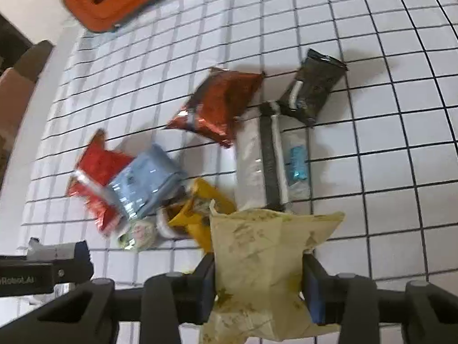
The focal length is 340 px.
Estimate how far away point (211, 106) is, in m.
0.321
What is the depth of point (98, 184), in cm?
35.6
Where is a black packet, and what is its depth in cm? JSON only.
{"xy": [306, 94], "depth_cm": 31.3}
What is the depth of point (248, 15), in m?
0.428
